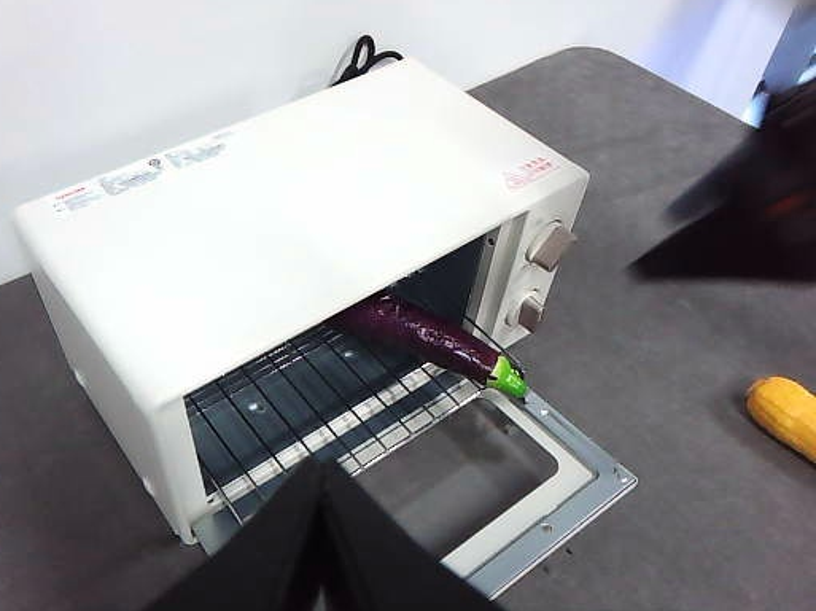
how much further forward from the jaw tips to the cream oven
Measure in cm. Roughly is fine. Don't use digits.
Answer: Thirty-nine centimetres.
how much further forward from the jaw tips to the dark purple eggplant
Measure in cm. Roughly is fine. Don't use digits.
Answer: Forty-one centimetres.
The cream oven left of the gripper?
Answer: Yes.
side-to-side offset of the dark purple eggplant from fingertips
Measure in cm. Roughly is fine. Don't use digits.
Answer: Eight centimetres to the right.
